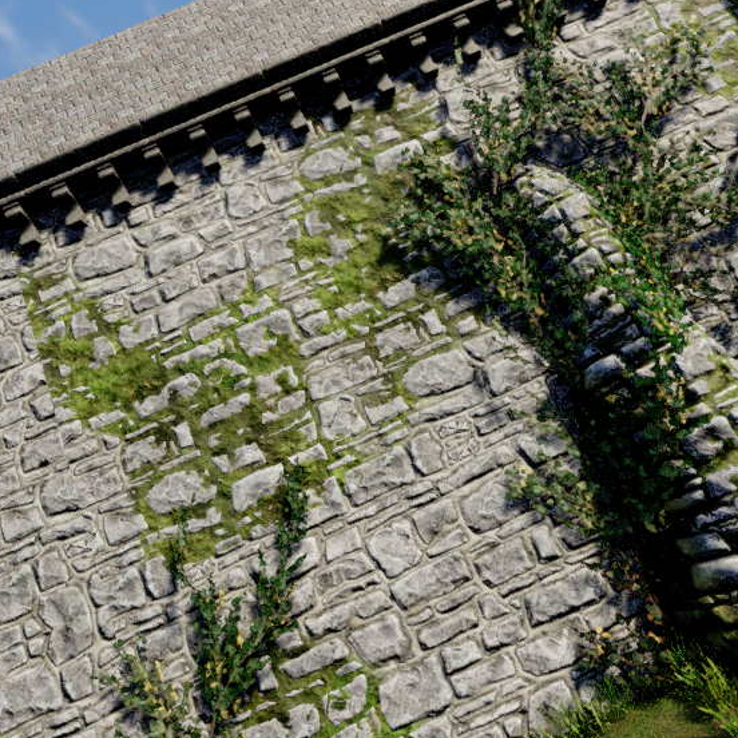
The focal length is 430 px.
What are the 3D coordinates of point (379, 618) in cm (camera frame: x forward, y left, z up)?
(677, -17, -407)

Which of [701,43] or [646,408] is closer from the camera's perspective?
[646,408]

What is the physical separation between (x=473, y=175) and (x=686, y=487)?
6.75m

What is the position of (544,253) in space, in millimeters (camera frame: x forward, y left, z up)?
(7701, -3183, 2067)

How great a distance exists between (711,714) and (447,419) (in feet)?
17.4

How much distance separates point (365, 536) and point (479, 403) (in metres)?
3.04

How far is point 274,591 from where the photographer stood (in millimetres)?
6817

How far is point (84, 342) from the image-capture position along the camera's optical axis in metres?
8.57

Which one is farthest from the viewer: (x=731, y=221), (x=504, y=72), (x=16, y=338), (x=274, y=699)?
(x=504, y=72)

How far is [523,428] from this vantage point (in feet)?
24.1

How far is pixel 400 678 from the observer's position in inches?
256

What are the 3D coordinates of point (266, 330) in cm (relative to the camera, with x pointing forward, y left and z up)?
(829, 193, 70)

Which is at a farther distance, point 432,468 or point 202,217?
point 202,217

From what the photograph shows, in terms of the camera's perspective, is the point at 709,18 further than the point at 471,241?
Yes

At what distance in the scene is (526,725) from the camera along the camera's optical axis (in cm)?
617

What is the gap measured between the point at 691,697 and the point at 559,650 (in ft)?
5.56

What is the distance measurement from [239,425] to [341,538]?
8.90ft

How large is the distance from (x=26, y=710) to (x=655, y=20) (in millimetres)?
17686

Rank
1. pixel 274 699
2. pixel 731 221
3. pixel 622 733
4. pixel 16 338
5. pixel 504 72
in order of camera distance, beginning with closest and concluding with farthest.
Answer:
pixel 622 733, pixel 274 699, pixel 731 221, pixel 16 338, pixel 504 72

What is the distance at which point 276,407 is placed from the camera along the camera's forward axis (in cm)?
787

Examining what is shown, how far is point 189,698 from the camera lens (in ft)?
22.1

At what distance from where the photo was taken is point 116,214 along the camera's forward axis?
30.5ft

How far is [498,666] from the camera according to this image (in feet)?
21.0
